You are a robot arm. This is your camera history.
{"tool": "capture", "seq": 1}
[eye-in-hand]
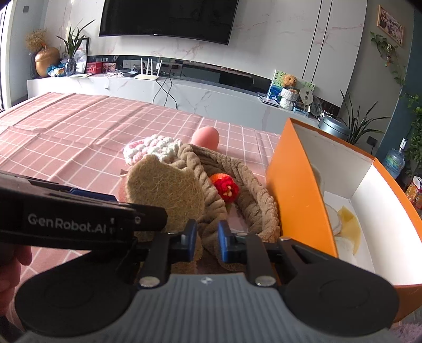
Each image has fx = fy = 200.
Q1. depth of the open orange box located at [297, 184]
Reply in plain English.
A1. Roughly 181 mm from the viewpoint.

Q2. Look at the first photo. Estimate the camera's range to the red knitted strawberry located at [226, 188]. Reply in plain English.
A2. 245 mm, roughly.

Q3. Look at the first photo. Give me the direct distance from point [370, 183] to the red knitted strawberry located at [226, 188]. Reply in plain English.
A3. The distance is about 297 mm.

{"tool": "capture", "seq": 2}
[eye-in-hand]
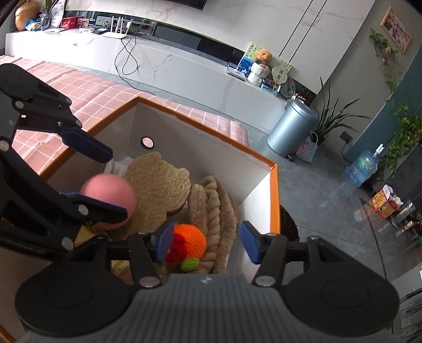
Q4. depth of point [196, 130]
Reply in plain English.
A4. About 251 mm from the camera.

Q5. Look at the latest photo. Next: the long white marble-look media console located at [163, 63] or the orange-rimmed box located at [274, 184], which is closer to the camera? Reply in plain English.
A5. The orange-rimmed box, by the look of it.

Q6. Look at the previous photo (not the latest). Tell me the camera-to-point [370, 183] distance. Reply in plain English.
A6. The depth is 292 mm.

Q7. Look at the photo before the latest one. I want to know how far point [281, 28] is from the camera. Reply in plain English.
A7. It's 1218 mm away.

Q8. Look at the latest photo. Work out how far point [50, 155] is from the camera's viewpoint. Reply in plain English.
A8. The camera is 252 mm from point [50, 155].

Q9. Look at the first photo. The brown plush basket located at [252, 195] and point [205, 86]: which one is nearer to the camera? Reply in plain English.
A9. The brown plush basket located at [252, 195] is closer.

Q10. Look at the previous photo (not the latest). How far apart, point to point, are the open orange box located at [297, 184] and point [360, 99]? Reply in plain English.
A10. About 2016 mm apart.

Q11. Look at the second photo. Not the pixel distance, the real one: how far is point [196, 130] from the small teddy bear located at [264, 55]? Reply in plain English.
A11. I get 1365 mm.

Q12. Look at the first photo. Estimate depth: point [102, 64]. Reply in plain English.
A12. The camera is 1567 mm from point [102, 64].

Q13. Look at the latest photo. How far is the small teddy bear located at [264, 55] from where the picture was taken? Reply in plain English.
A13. That's 1232 mm.

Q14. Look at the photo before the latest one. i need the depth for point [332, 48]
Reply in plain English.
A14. Somewhere near 1205 mm.

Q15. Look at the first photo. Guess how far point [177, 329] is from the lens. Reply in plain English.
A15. Around 45 mm.

